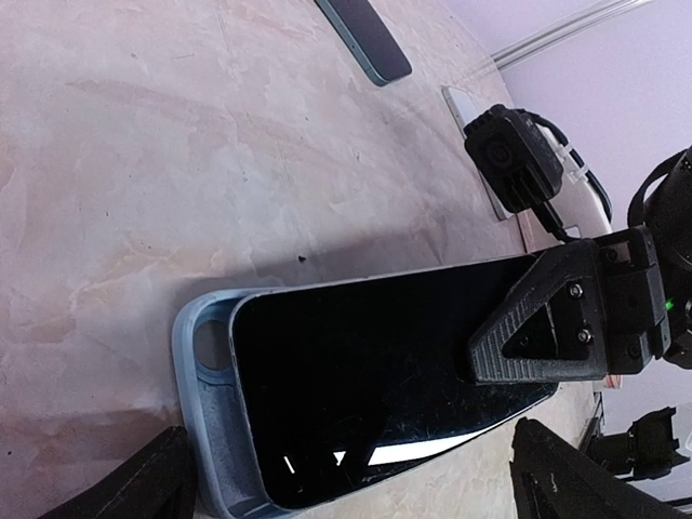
The TCP, moving up or down in the tool frame to center on the phone @ (354, 18), needs to go 13.9cm up.
The approach-axis offset between the TCP and the phone @ (354, 18) is 23.2cm.
